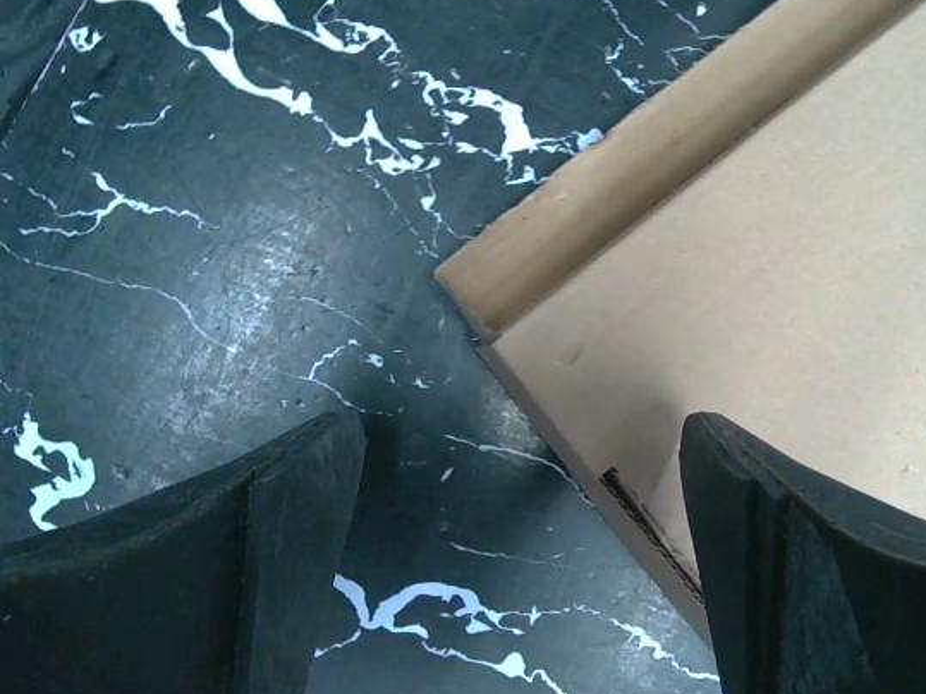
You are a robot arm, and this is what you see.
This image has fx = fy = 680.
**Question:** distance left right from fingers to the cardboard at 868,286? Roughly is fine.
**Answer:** right 9 cm

